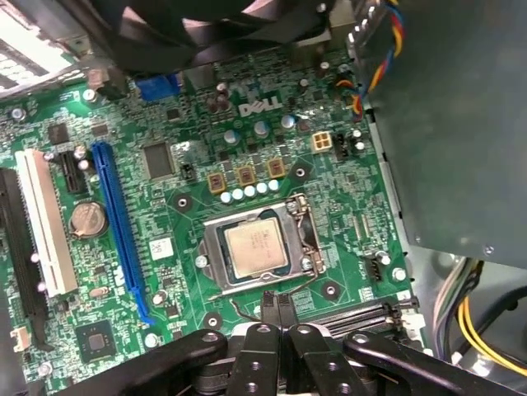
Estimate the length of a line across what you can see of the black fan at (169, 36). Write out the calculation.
Physical size ≈ 9.3 cm
Edge pixels: (91, 36), (312, 36)
Size in pixels = 312 - 91 = 221 px
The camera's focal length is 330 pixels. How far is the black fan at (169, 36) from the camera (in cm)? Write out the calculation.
Depth = focal length · physical size / size in pixels = 330 · 9.3 / 221 = 13.9 cm
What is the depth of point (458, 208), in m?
0.151
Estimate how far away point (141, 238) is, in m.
0.201
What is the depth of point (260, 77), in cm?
20.5
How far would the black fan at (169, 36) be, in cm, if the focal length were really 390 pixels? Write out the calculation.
Depth = focal length · physical size / size in pixels = 390 · 9.3 / 221 = 16.4 cm
